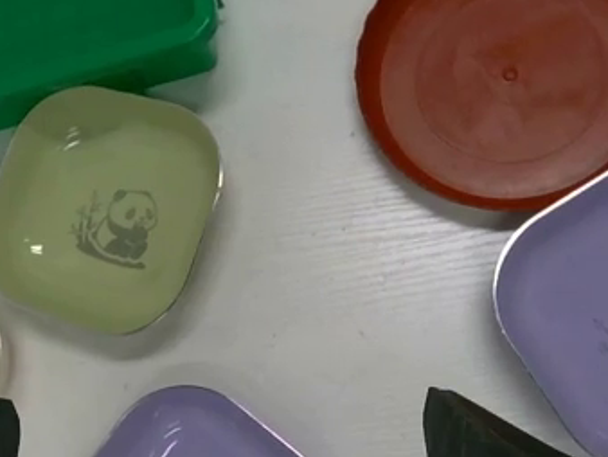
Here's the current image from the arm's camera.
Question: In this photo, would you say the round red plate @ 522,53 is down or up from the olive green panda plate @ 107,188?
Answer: up

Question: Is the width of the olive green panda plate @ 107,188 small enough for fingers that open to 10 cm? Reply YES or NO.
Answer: NO

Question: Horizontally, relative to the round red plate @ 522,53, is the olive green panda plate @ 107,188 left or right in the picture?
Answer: left

